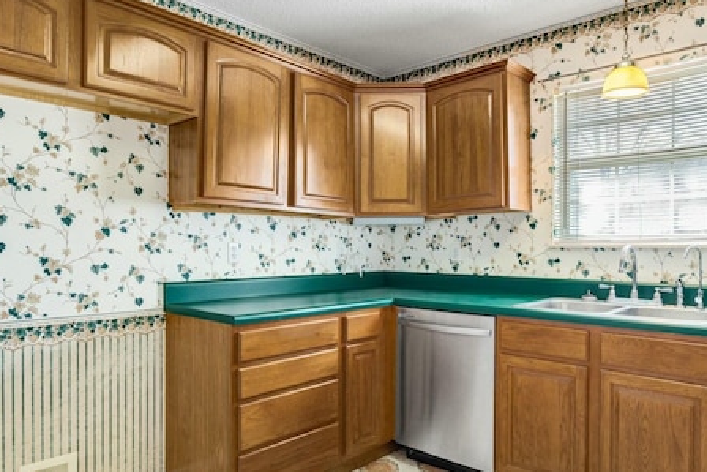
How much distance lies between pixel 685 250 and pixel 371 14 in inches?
78.8

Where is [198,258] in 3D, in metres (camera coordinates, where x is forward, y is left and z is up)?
(2.69, 0.80, -0.12)

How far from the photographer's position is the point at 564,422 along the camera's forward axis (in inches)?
84.5

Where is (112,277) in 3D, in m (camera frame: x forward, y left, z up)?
(2.39, 1.09, -0.19)

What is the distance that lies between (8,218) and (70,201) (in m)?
0.24

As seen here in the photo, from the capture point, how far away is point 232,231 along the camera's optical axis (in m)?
2.85

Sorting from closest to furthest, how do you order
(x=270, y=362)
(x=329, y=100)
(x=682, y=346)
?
(x=682, y=346) < (x=270, y=362) < (x=329, y=100)

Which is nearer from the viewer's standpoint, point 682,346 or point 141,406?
point 682,346

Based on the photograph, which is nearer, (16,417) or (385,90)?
(16,417)

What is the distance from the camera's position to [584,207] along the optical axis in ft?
9.01

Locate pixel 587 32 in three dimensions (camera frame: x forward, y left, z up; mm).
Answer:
(2726, -1284, 1112)

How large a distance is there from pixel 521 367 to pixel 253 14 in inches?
90.3

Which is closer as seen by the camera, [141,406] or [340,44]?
[141,406]

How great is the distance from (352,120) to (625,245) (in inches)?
66.1

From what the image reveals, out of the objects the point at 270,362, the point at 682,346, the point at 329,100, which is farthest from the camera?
the point at 329,100

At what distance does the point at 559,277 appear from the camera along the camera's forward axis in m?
2.80

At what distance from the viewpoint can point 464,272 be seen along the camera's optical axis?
10.7 ft

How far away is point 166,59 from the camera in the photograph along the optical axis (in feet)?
7.38

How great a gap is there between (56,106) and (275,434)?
1696 mm

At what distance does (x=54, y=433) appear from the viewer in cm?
219

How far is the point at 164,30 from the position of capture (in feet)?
7.37

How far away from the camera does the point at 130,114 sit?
7.88 ft

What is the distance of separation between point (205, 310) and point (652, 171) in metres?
2.30
